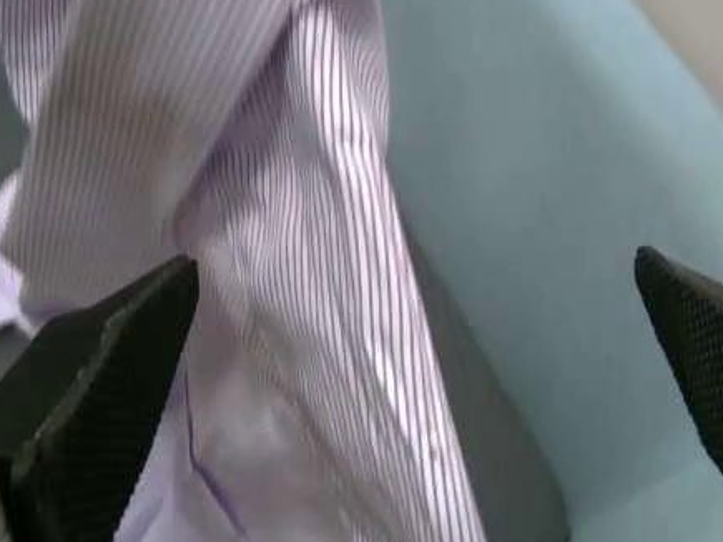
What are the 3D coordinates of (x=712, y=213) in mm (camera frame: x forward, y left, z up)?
(566, -376, 46)

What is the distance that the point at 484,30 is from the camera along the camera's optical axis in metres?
0.695

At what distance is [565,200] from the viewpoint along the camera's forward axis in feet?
2.196

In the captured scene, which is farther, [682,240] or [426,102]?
[426,102]

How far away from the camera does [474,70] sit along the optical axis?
0.727 m

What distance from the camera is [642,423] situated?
0.646m

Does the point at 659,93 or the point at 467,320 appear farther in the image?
the point at 467,320

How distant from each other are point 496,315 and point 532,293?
0.243 ft

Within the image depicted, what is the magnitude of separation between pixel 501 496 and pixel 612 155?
1.217 ft

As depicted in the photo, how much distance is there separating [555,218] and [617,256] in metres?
0.085

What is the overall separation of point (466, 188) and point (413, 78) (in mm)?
151

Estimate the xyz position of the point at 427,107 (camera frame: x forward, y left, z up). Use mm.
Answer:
(806, -100, 184)

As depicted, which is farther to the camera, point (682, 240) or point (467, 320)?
point (467, 320)

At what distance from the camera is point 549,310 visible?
2.361 feet

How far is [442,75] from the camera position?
0.770 m

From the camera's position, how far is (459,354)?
826 mm

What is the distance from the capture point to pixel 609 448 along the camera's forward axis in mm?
691
